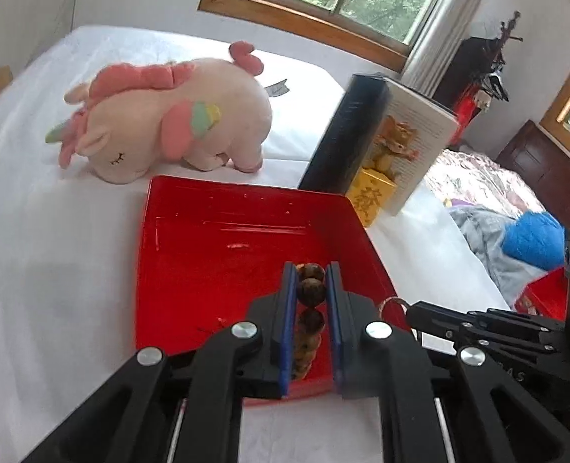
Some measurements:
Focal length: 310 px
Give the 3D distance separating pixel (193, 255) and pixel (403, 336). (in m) 0.300m
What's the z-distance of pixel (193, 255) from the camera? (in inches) 13.5in
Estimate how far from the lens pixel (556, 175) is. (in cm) 173.6cm
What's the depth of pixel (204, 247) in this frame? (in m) 0.357m
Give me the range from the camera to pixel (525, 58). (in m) 1.687m
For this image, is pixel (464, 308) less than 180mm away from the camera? No
